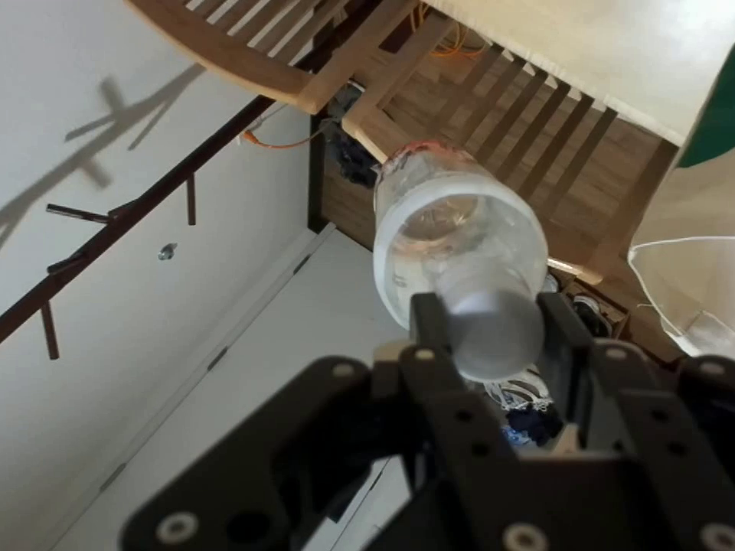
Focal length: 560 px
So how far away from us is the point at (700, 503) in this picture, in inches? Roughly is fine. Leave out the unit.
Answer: 3
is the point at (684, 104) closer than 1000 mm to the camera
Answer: Yes
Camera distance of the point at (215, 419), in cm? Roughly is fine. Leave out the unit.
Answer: 268
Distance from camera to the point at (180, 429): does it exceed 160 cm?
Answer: Yes
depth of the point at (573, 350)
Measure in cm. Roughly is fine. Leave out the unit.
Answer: 13
